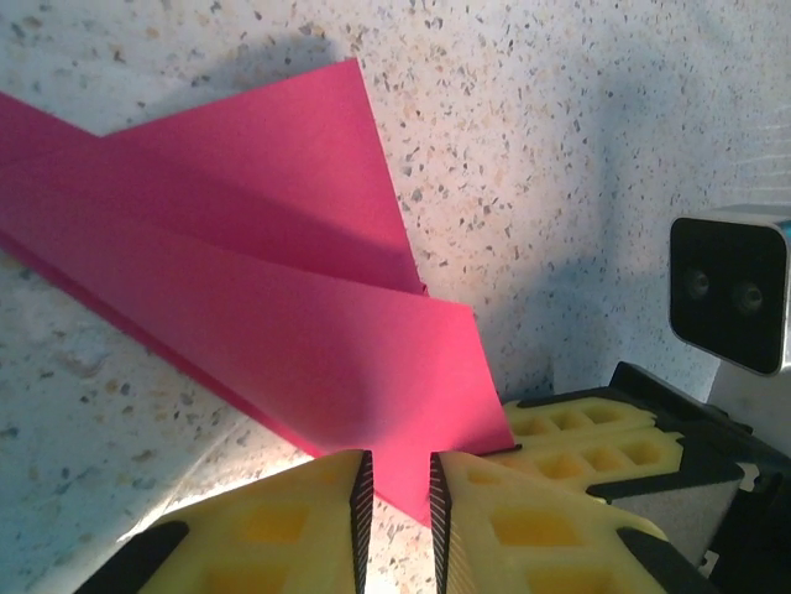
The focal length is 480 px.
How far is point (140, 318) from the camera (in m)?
0.083
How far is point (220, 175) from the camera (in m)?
0.088
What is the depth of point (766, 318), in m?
0.124
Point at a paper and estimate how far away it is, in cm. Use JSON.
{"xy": [229, 229], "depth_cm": 9.1}
